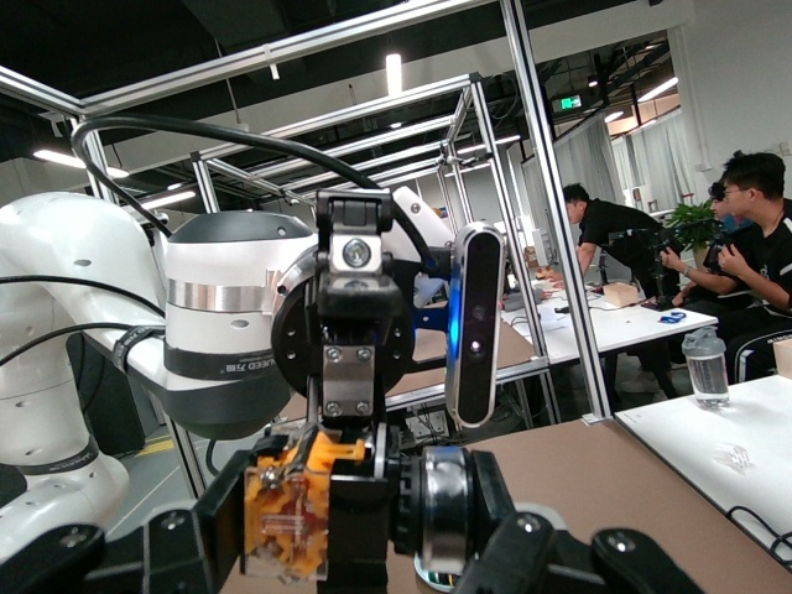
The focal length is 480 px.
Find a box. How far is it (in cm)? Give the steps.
Location: (620, 293)
Endpoints: (604, 294), (637, 294)
Size in the image = 637 - 604 = 33 px
Physical size ≈ 18.4 cm
Depth = focal length · physical size / size in the image = 480 · 18.4 / 33 = 267.6 cm
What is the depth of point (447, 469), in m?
0.139
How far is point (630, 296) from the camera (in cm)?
260.9
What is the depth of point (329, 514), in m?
0.131
